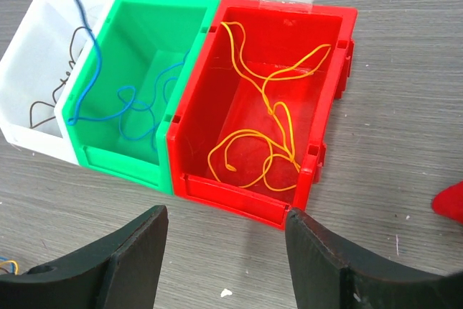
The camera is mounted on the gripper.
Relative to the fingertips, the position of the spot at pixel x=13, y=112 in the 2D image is higher.
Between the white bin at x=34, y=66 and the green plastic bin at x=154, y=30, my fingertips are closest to the green plastic bin.
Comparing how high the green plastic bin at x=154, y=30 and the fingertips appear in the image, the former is higher.
